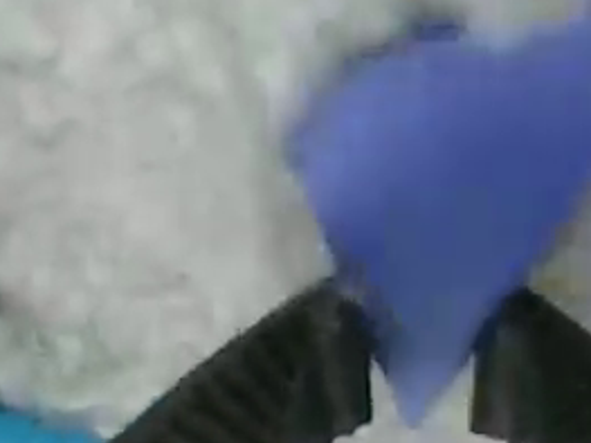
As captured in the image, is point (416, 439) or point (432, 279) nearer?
point (432, 279)

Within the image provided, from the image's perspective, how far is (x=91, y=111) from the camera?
117 mm

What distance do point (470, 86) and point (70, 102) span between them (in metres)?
0.045

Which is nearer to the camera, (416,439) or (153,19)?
(153,19)

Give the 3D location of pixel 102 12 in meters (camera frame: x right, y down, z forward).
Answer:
(-0.020, -0.022, 0.110)

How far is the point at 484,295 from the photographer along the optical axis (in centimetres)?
11.3

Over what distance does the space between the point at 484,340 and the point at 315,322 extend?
1.9 centimetres

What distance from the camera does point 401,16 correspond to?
0.104 metres

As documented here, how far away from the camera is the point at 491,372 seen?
0.114 meters

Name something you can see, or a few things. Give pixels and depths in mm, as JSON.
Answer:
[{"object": "dark blue triangle", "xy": [479, 140], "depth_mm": 103}]

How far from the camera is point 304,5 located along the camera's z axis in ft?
0.346

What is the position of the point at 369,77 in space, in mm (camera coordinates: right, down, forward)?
(8, -15, 105)

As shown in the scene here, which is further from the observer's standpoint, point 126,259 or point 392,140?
point 126,259

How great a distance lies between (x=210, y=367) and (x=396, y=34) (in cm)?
4.0

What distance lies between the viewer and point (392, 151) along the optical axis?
10.5 cm

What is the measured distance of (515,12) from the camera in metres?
0.101

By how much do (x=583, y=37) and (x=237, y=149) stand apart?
0.041 metres

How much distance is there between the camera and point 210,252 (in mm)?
125
